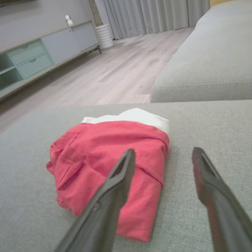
Operator: The wooden floor @ column 103, row 75 — depth? Give it in centimeters. Round it. Spell it out.
Robot: Two hundred thirteen centimetres.
Operator: Estimate the camera's range to the long low cabinet @ column 4, row 64. Give it in centimeters. Round it. Spell it out.
Robot: Two hundred eight centimetres.
Operator: Compute the depth of the point at column 154, row 189 in camera coordinates. Give it in centimeters. Round it. Spell it out.
Robot: Twenty centimetres.
